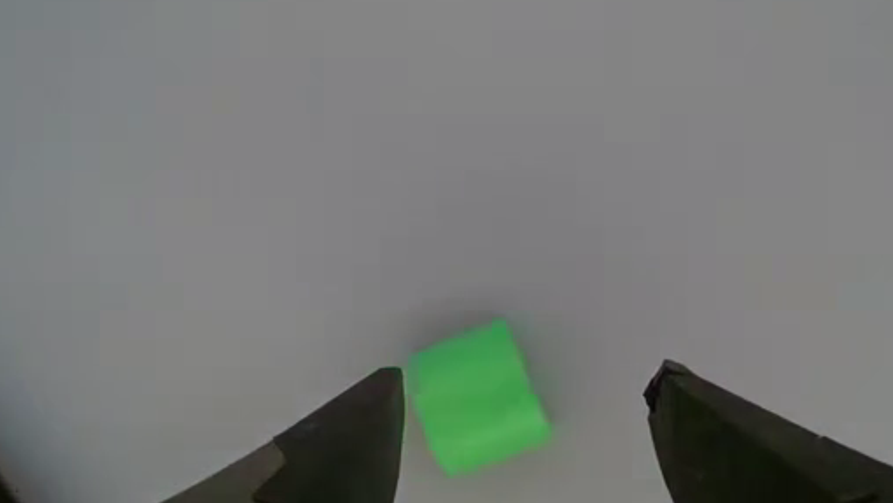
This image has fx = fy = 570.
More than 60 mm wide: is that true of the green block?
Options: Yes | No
No
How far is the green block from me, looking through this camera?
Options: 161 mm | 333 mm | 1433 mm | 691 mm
161 mm
